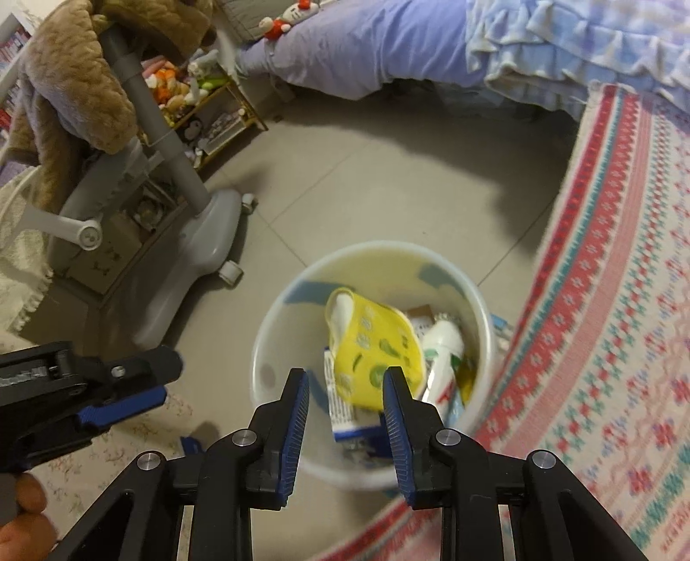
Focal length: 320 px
<question>How far are the tiled floor seen at (388, 181) and the point at (154, 225) from each other? Reply in plain English.</question>
<answer>Roughly 116.4 cm.</answer>
<question>Depth order question: does the tiled floor seen at (388, 181) come after the point at (352, 538) going away from the camera? (yes/no)</question>
<answer>Yes</answer>
<question>Find the distance between the bed seen at (367, 48) and the camera. Reply in plain English.</question>
<answer>Roughly 61.9 cm from the viewpoint.</answer>
<question>Please identify which of the point at (287, 531) and the point at (377, 520) is nearest the camera. Reply in plain English.</question>
<answer>The point at (377, 520) is the nearer one.</answer>
<question>Give the depth of the point at (423, 362) relative to the camera. Reply in plain English.</question>
<answer>Around 24.6 cm.</answer>
<question>Looking at this photo, is the point at (384, 29) farther from the camera than the point at (154, 225)? (yes/no)</question>
<answer>No</answer>
